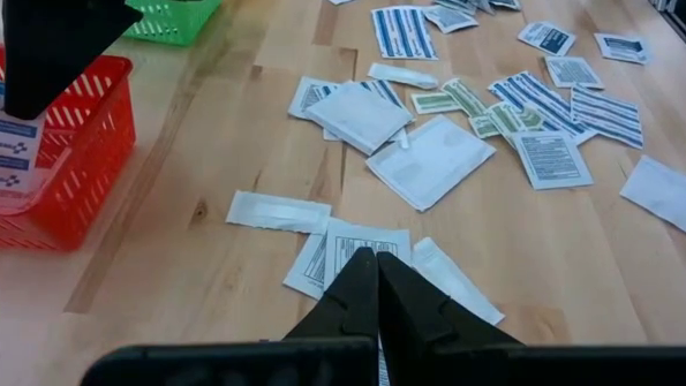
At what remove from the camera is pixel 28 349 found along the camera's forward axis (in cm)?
17.1

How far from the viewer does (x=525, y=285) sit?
0.694ft

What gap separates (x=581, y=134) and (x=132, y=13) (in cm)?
31.6

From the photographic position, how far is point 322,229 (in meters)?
0.221

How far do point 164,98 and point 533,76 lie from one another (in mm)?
318

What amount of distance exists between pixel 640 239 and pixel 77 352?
0.327m

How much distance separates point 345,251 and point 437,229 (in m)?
0.060

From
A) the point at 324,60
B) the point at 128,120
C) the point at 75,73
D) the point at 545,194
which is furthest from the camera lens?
the point at 324,60

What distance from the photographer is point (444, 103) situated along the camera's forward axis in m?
0.307

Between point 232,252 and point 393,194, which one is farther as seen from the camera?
point 393,194

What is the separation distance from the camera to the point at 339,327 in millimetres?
62

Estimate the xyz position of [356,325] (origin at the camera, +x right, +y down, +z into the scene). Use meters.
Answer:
(0.002, 0.023, 0.063)

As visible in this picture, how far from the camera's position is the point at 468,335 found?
0.060 metres

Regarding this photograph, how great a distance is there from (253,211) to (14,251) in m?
0.127

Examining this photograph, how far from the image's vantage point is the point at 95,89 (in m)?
0.229

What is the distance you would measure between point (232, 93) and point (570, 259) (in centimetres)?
26.4

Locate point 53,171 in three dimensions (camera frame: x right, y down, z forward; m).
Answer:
(-0.129, -0.010, 0.166)

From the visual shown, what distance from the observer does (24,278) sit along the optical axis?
0.627ft

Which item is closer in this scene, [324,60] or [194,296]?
[194,296]

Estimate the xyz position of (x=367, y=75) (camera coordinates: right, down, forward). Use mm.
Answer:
(21, -101, 324)

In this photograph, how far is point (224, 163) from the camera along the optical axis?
0.821 ft

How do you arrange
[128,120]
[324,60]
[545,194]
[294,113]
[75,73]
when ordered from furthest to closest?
1. [324,60]
2. [294,113]
3. [545,194]
4. [128,120]
5. [75,73]

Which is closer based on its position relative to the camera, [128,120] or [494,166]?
[128,120]
